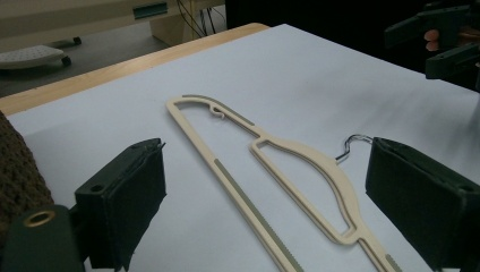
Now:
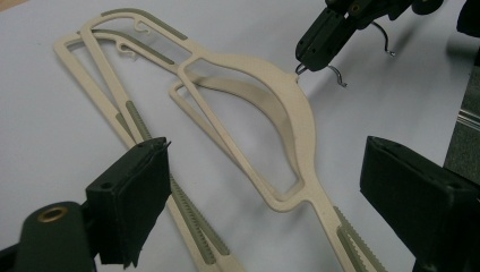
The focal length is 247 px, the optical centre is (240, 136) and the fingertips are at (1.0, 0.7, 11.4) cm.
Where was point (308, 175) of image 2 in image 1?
[357, 221]
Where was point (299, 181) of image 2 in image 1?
[351, 228]
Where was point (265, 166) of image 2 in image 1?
[325, 213]
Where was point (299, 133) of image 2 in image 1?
[346, 195]
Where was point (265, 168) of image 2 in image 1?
[325, 214]
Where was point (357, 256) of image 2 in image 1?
out of view
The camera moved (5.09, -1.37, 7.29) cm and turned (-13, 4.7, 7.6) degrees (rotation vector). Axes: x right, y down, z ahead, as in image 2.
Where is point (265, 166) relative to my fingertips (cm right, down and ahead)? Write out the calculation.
In image 1: (325, 213)
Lens distortion: small
Corrected for the turn = (325, 213) rotated by (13, -4.7, -7.6) degrees = (305, 144)
Parallax in x = 305 - 265 = 40 px
Pixels from centre = 305 - 240 = 65 px
Depth = (focal length * move right - pixels from centre * move ahead) / parallax = (247 * 5.09 - 65 * 7.29) / 40 = (1257.23 - 473.85) / 40 = 783.38 / 40 = 19.6 cm
Right of the camera = (x - centre x) * depth / focal length = (265 - 240) * 19.6 / 247 = 2.0 cm
Down from the camera = (y - centre y) * depth / focal length = (166 - 136) * 19.6 / 247 = 2.4 cm
From the fingertips = (right, down, depth) - fingertips = (2.0, 2.4, 19.6) - (1.0, 0.7, 11.4) = (1.0, 1.7, 8.2) cm
Between the fingers? no
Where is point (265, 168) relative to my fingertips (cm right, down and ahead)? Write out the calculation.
In image 1: (325, 214)
Lens distortion: small
Corrected for the turn = (325, 214) rotated by (13, -4.7, -7.6) degrees = (305, 145)
Parallax in x = 305 - 265 = 40 px
Pixels from centre = 305 - 240 = 65 px
Depth = (focal length * move right - pixels from centre * move ahead) / parallax = (247 * 5.09 - 65 * 7.29) / 40 = (1257.23 - 473.85) / 40 = 783.38 / 40 = 19.6 cm
Right of the camera = (x - centre x) * depth / focal length = (265 - 240) * 19.6 / 247 = 2.0 cm
Down from the camera = (y - centre y) * depth / focal length = (168 - 136) * 19.6 / 247 = 2.5 cm
From the fingertips = (right, down, depth) - fingertips = (2.0, 2.5, 19.6) - (1.0, 0.7, 11.4) = (1.0, 1.8, 8.2) cm
Between the fingers? no
